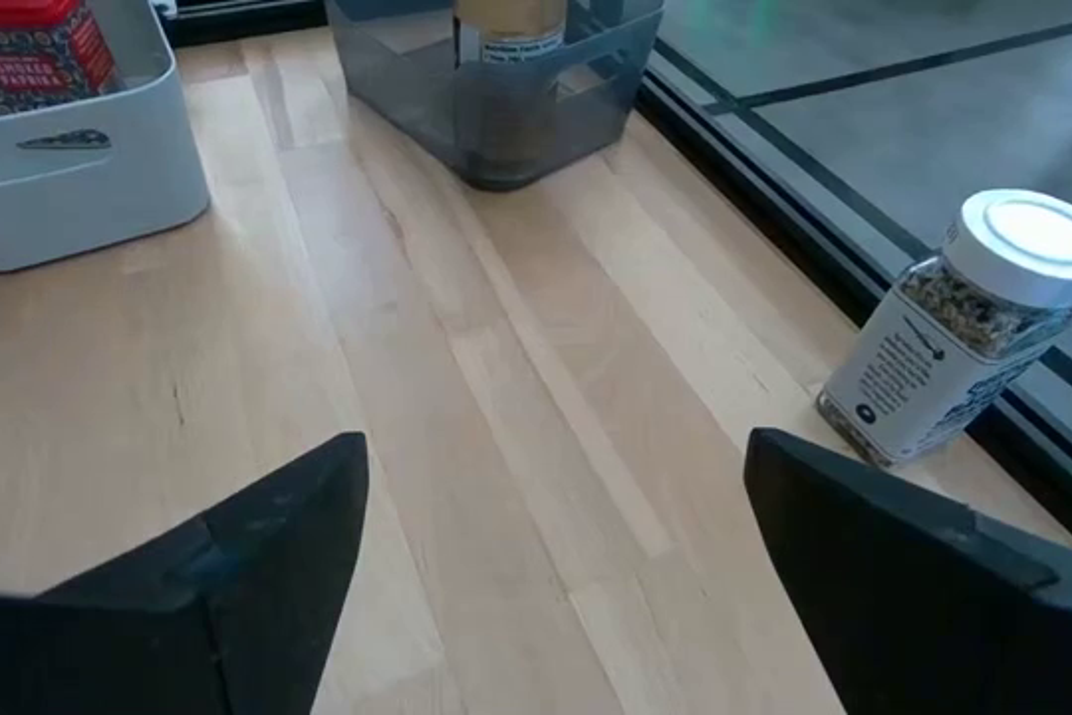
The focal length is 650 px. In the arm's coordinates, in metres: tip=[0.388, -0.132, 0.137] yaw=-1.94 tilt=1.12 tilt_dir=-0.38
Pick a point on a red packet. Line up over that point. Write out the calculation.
Red packet: at (26, 48)
Going straight down, the gripper lands at: (518, 708)
Error right in the image ~ -0.277 m
Error up in the image ~ 0.315 m
Image right, in the arm's axes = (cos(yaw), sin(yaw)) = (cos(-1.94), sin(-1.94)) = (-0.361, -0.933)
Image up, in the arm's axes = (-sin(yaw), cos(yaw)) = (0.933, -0.361)
Move = error right * image right + error up * image up = -0.277 * (-0.361, -0.933) + 0.315 * (0.933, -0.361) = (0.394, 0.145) m
Goal = tip + move = (0.388, -0.132) + (0.394, 0.145) = (0.782, 0.013) m
Length of the move = sqrt(0.394**2 + 0.145**2) = 0.420 m
Lined up before moving (within 0.02 m)? 0.420 >= 0.02, so no
